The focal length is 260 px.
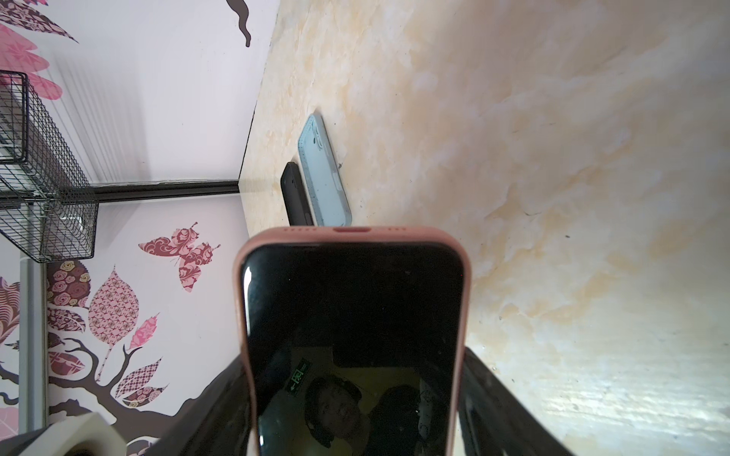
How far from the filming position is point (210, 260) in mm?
750

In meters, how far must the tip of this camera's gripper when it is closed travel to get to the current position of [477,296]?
0.125

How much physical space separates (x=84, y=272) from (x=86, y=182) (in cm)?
21.1

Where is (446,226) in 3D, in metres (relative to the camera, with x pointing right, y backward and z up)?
(0.071, -0.197, -0.007)

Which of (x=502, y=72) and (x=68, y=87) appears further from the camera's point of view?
(x=68, y=87)

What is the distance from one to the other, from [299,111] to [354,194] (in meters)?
0.178

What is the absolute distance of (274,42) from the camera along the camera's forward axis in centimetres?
43.9

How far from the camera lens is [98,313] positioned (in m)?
0.597

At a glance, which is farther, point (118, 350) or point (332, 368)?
point (118, 350)

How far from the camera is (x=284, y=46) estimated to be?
0.407 meters

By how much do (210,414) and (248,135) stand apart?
0.724 m

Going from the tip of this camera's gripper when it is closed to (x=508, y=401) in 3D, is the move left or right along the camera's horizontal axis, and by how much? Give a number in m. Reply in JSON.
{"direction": "right", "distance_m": 0.041}

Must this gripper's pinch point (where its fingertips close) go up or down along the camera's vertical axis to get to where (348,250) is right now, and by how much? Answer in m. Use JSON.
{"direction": "up", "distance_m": 0.042}

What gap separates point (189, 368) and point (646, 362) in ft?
2.642

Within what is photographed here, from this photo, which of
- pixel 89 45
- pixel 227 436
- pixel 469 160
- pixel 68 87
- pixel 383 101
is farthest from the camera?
pixel 68 87

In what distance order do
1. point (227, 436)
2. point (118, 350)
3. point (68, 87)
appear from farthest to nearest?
1. point (118, 350)
2. point (68, 87)
3. point (227, 436)

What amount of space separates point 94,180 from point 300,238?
2.899 feet

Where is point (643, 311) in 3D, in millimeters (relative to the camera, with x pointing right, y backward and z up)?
(132, -116, -41)

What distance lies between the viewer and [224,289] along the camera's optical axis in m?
0.740

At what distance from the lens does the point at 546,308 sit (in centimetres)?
14.8

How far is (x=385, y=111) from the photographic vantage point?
238mm

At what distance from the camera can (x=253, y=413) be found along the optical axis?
0.081 meters

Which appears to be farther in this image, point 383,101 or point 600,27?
point 383,101

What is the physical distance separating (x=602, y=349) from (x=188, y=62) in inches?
26.02

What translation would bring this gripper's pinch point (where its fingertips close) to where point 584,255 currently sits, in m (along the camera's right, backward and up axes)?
(0.119, -0.036, 0.032)

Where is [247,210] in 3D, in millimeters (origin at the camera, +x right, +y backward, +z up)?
(-312, -747, 17)

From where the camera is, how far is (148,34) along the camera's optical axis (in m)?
0.428
